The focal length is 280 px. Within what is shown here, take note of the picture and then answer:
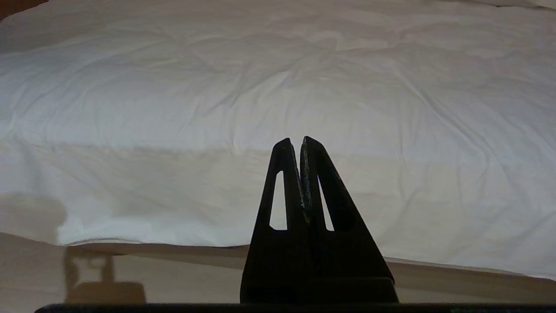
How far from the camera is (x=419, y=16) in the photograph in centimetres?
66.0

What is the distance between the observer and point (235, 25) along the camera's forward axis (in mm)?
637

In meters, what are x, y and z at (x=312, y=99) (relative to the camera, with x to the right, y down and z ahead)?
(0.049, -0.088, 0.416)

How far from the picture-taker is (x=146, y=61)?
508mm

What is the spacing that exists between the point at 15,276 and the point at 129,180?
0.680 metres

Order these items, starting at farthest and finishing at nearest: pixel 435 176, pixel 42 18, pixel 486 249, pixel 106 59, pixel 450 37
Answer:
pixel 42 18, pixel 450 37, pixel 106 59, pixel 486 249, pixel 435 176

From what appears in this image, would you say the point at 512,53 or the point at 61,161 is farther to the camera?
the point at 512,53

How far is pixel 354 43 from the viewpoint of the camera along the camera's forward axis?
56.9cm

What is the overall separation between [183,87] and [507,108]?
18.96 inches

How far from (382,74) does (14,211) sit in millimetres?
741

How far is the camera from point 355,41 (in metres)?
0.572

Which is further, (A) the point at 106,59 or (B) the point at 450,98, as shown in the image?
(A) the point at 106,59

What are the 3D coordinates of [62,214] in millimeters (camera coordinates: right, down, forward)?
(-428, 110, 553)

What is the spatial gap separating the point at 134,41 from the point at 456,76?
2.001 feet

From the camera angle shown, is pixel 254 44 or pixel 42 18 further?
pixel 42 18

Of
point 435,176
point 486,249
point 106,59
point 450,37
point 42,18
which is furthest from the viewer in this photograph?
point 42,18

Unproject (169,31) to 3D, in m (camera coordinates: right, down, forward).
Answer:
(-0.240, -0.279, 0.612)

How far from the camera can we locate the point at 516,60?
50.9 centimetres

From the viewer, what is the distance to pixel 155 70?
1.589 feet

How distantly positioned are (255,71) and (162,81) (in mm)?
152

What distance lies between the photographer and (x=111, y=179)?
0.460 m

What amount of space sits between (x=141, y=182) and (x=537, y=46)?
776 millimetres

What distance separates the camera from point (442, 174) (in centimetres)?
37.6
